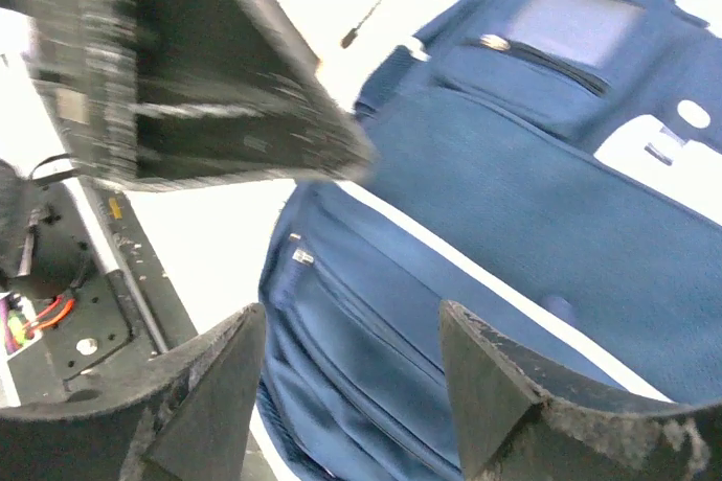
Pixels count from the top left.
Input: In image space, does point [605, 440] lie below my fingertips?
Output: Yes.
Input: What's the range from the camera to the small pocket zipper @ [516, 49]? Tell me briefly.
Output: 31.9 centimetres or so.
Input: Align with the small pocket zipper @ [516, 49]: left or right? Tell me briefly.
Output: I'm going with right.
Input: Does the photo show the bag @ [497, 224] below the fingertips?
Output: No.
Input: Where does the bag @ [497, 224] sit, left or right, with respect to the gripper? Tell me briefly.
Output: Right, that's it.
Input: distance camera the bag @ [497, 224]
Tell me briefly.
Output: Somewhere near 25.3 centimetres.
